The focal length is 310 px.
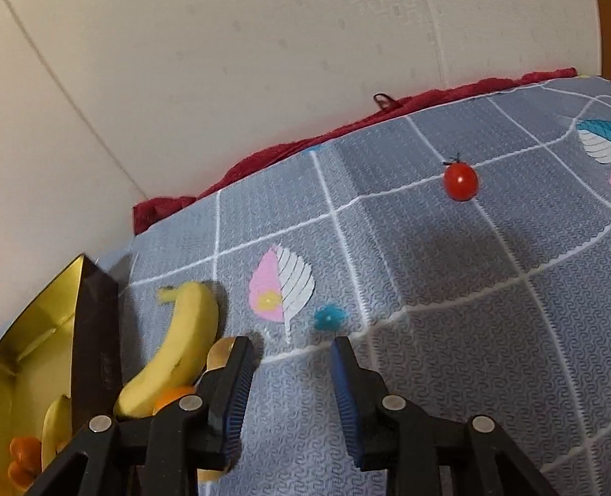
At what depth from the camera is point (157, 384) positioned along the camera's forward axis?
0.522 ft

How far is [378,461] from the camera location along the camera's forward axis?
0.062 meters

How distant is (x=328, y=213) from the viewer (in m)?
0.237

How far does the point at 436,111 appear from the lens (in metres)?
0.273

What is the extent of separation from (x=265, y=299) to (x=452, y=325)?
0.401ft

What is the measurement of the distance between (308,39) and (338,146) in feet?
0.383

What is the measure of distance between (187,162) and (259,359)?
0.250 m

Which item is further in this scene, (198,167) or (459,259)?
(198,167)

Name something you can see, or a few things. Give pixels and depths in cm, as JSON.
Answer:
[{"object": "grey-blue checked tablecloth", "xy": [471, 339], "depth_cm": 13.7}, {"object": "small red cherry tomato", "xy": [460, 181], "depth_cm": 18.6}]

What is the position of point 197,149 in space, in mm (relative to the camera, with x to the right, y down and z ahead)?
(-121, -113, 316)

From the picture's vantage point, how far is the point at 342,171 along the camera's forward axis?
0.260 m

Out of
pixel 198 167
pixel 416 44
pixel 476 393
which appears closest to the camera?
pixel 476 393

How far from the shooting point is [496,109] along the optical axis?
24.7 cm

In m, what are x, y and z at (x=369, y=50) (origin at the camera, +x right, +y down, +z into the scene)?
(0.068, -0.206, 0.264)

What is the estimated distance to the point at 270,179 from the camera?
0.290m

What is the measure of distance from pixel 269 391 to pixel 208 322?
0.062 m

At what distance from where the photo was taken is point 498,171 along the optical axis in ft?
0.662

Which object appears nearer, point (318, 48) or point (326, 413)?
point (326, 413)
